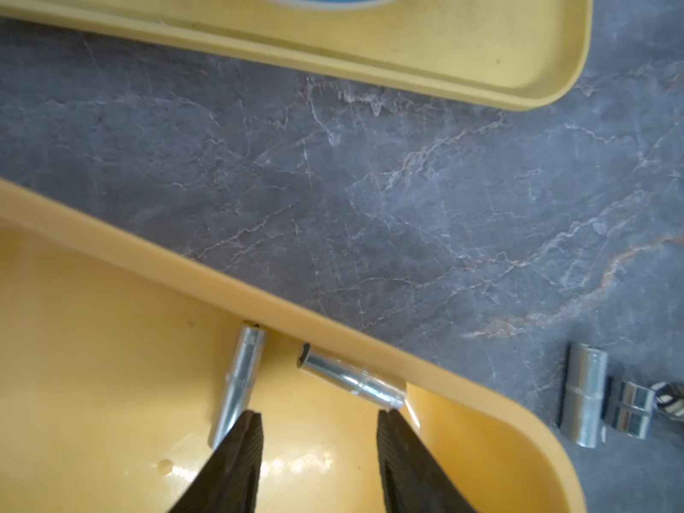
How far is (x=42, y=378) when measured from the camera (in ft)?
0.313

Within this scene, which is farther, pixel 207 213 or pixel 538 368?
pixel 538 368

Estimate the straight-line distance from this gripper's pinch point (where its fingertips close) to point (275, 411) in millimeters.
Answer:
35

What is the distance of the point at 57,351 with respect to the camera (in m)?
0.096

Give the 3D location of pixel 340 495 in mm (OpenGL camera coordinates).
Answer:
(-1, -102, -130)

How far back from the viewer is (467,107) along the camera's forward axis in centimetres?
15.0

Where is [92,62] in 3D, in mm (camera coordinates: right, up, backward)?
(-96, 69, -102)

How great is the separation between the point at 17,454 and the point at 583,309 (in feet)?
0.881

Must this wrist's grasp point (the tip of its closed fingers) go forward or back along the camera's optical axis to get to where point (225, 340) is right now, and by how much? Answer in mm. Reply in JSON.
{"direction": "forward", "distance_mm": 19}

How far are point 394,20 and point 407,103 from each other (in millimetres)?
33

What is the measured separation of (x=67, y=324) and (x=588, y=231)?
0.254 meters

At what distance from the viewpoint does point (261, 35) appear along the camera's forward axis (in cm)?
11.5

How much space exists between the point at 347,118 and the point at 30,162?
125 mm

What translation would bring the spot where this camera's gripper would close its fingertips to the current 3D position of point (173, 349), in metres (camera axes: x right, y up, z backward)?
(-0.059, 0.017, -0.014)

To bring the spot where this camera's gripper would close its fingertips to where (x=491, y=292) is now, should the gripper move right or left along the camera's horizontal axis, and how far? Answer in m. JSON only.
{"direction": "right", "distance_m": 0.085}

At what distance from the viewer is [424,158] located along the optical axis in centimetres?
14.3

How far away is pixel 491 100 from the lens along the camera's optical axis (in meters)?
0.139

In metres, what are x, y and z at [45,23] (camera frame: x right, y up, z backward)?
(-0.110, 0.081, -0.098)

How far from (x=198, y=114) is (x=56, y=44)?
0.174ft

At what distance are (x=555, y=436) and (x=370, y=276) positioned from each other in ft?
0.460

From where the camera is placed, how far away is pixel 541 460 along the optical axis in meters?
0.083

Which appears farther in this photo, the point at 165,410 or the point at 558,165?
the point at 558,165

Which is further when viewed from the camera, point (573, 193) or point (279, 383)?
point (573, 193)

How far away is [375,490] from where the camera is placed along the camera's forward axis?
135 millimetres

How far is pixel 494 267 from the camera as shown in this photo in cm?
15.6
